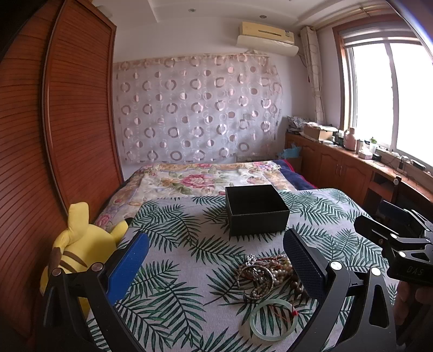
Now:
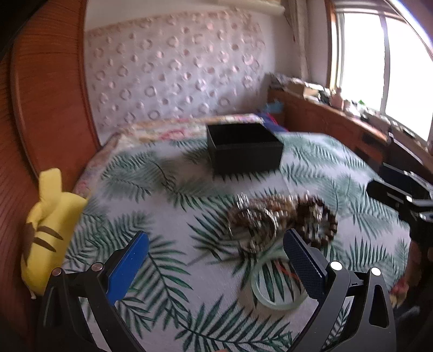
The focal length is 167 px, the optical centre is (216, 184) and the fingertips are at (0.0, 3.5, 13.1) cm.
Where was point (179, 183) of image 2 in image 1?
[201, 241]
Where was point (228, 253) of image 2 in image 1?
[235, 298]
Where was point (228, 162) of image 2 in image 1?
[241, 225]
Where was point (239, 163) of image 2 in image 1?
[250, 226]
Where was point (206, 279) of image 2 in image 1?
[217, 315]
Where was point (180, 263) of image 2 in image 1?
[198, 303]
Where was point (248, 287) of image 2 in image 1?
[247, 323]
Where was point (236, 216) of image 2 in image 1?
[244, 271]
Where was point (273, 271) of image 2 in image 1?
[267, 313]
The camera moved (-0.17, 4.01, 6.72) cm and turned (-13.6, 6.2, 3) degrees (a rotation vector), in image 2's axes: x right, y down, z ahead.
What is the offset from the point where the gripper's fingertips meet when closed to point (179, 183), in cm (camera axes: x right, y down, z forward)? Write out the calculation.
Same point in image 1: (201, 241)
Lens distortion: too large to triangulate
Estimated depth ~ 28.2 cm
Right of the camera = (x - centre x) * depth / focal length = (179 - 216) * 28.2 / 167 = -6.2 cm
Down from the camera = (y - centre y) * depth / focal length = (183 - 184) * 28.2 / 167 = -0.2 cm
Offset = (right, down, depth) - fingertips = (-6.2, -0.2, 28.2) - (0.0, 3.5, 13.1) = (-6.2, -3.7, 15.1) cm
Would the fingertips close on that exact spot? no
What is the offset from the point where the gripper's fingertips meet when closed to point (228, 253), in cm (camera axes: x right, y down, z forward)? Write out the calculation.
Same point in image 1: (235, 298)
Lens distortion: too large to triangulate
Estimated depth ~ 18.2 cm
Right of the camera ~ 1.4 cm
Down from the camera ~ 8.0 cm
Offset = (right, down, depth) - fingertips = (1.4, 8.0, 18.2) - (0.0, 3.5, 13.1) = (1.4, 4.5, 5.1) cm
Would the fingertips close on that exact spot? no
